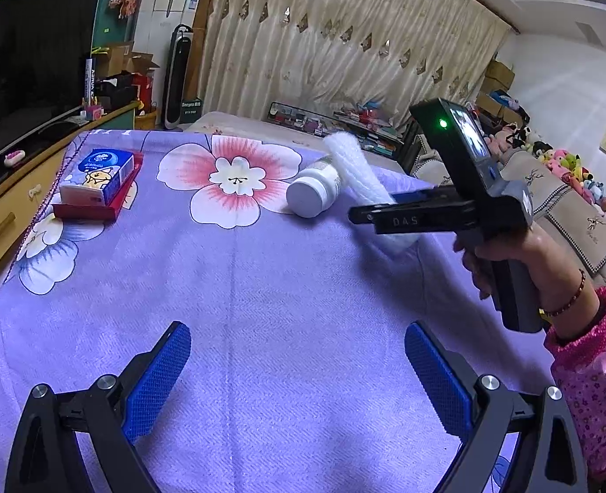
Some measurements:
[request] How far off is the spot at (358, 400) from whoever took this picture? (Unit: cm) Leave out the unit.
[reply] 14.9
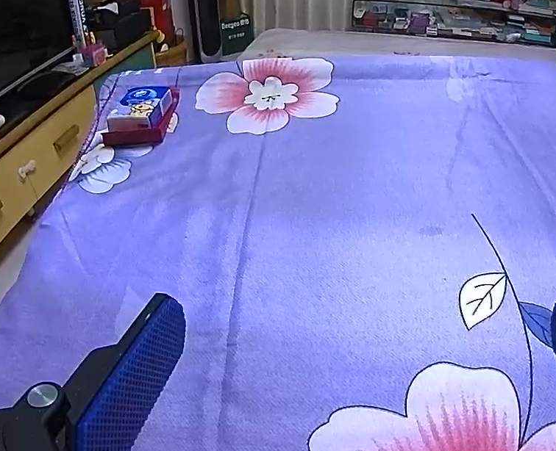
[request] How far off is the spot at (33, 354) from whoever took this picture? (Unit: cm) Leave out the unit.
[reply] 26.9
